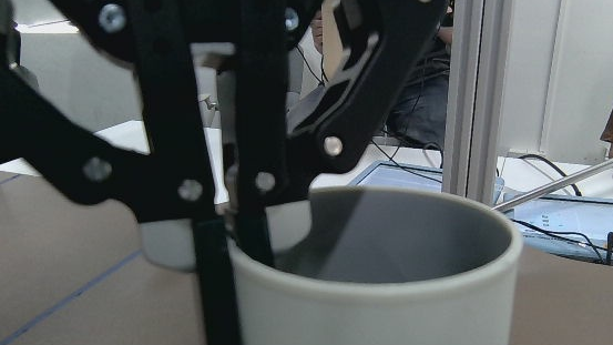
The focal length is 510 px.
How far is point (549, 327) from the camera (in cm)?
51.9
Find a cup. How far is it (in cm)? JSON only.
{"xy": [375, 328], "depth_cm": 11.6}
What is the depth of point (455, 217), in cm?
18.5
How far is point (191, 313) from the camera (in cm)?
54.7
